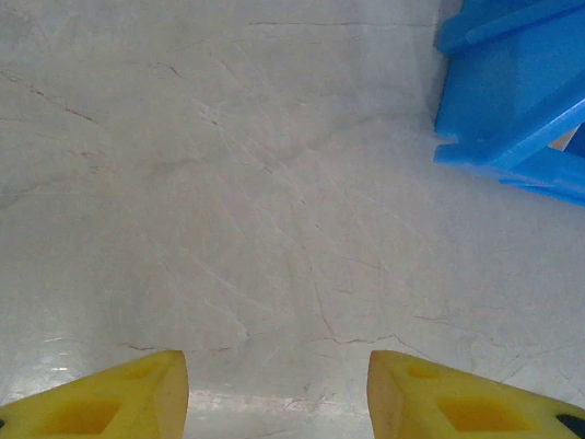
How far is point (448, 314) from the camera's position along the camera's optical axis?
248 mm

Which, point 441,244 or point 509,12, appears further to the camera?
point 441,244

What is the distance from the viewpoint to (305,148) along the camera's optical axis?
8.11 inches

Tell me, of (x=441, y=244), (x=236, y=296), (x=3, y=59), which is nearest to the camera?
(x=3, y=59)

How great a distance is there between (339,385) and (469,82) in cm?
16.6

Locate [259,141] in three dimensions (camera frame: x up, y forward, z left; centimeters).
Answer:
(3.6, 19.8, 1.5)

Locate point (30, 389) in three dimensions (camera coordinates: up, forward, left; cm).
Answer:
(-7.2, 17.8, 11.2)

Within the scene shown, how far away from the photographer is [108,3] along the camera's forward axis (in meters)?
0.169

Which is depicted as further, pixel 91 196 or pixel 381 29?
pixel 381 29

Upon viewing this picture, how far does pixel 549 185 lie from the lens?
0.192 meters

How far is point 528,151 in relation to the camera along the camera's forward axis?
16.5 centimetres

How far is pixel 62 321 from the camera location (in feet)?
0.586

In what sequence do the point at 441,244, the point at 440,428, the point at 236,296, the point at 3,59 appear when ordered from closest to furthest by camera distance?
the point at 440,428, the point at 3,59, the point at 236,296, the point at 441,244

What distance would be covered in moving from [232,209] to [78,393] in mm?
132

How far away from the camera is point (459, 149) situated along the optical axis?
18.8 centimetres

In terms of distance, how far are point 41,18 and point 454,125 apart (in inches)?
7.39

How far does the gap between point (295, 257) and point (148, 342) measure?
7.9 centimetres

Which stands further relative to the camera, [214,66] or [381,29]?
[381,29]

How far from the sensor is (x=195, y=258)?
195 mm

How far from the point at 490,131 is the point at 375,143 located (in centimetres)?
5.4

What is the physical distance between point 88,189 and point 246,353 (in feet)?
0.346

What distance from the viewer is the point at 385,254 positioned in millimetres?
229

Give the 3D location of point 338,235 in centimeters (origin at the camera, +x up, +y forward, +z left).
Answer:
(-0.8, 21.8, -2.3)
